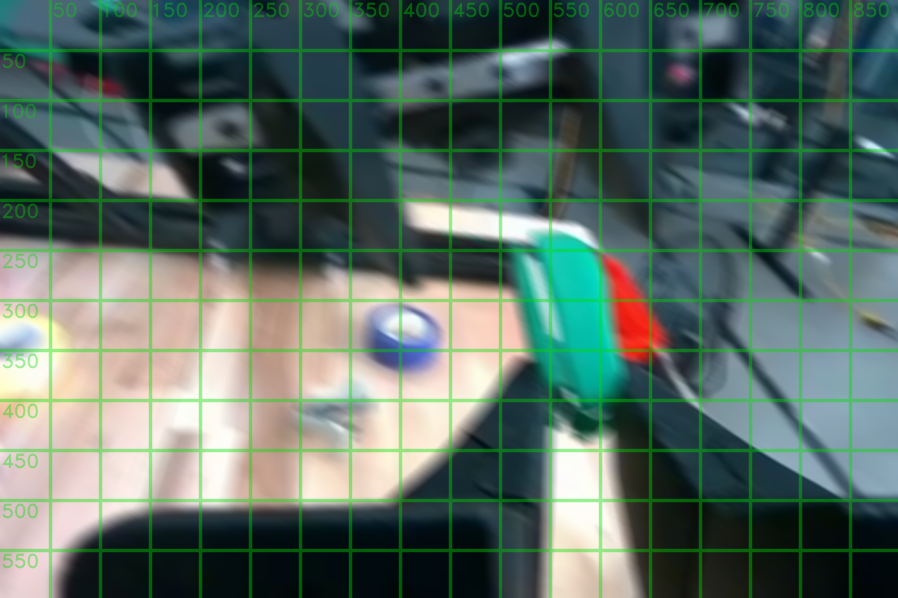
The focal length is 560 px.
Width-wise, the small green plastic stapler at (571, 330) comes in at 0.6 inches.
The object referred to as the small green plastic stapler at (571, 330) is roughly 1.6 inches long.
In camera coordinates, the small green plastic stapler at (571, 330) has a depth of 4.0 inches.
